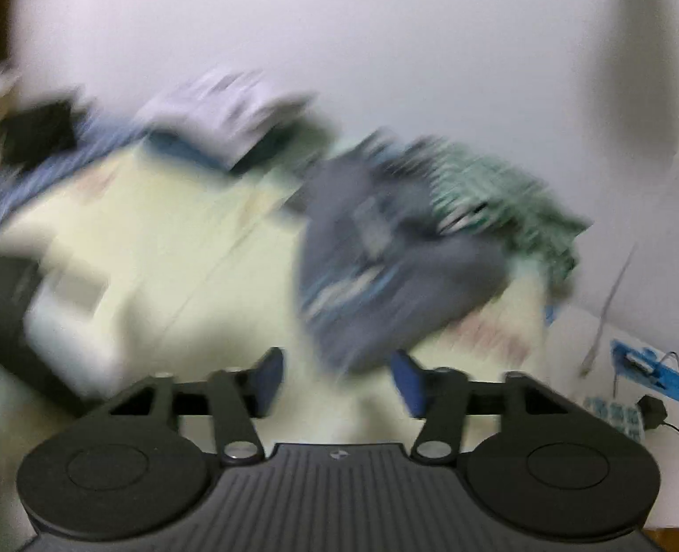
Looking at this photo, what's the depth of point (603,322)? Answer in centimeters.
I'd say 49.2 centimetres.
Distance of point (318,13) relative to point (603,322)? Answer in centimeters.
79.4 centimetres
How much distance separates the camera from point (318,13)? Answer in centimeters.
That's 44.0 centimetres.
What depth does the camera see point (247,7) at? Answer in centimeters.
Its depth is about 46.9 centimetres.
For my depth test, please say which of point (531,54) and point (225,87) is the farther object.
That's point (225,87).
